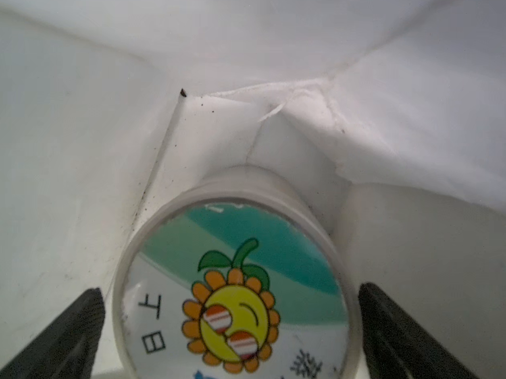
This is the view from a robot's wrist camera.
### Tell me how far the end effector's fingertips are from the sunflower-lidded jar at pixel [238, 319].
0.1 in

